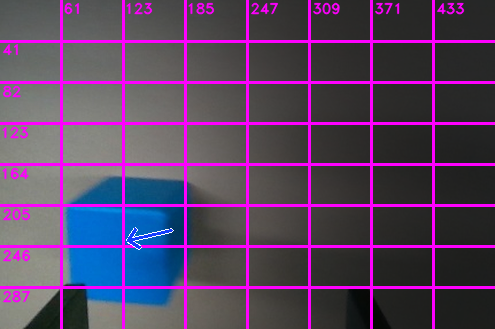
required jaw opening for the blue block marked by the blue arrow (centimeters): 6.6
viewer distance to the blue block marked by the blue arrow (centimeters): 20.8
